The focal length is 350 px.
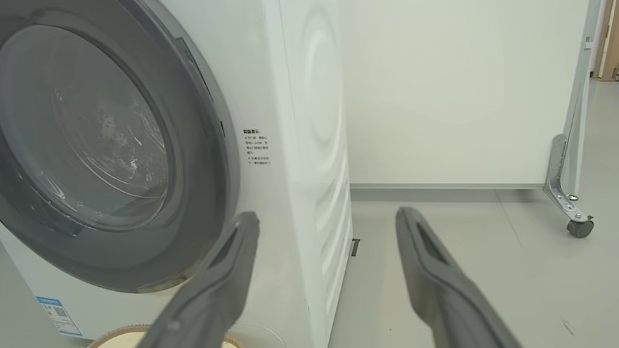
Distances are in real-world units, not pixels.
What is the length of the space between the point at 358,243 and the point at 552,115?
0.65 metres

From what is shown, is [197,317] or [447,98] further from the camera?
[447,98]

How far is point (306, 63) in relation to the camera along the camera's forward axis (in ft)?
1.62

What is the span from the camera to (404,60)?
958 millimetres

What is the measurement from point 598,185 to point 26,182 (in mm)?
1522

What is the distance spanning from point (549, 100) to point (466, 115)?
22.2 cm

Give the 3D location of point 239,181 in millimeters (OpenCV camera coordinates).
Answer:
(-90, 9, 461)

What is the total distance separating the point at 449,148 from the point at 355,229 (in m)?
0.38

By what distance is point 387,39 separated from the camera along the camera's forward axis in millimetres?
947

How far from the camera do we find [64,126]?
564 millimetres

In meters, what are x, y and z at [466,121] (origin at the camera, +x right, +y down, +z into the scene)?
(0.460, -0.151, 0.992)

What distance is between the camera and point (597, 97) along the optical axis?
2.02 metres

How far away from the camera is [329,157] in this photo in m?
0.65

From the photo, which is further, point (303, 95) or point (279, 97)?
point (303, 95)

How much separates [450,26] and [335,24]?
0.42 metres

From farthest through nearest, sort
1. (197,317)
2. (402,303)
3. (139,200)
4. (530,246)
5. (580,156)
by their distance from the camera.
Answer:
(580,156) → (530,246) → (402,303) → (139,200) → (197,317)

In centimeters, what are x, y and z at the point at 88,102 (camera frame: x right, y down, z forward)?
(-32.1, -10.3, 51.9)

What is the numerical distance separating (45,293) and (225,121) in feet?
1.92

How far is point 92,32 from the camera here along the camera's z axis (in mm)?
410

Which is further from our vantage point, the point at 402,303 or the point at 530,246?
the point at 530,246

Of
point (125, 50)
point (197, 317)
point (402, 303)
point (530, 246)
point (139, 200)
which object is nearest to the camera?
point (197, 317)

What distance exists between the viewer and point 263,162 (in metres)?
0.44

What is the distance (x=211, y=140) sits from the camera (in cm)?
40.5
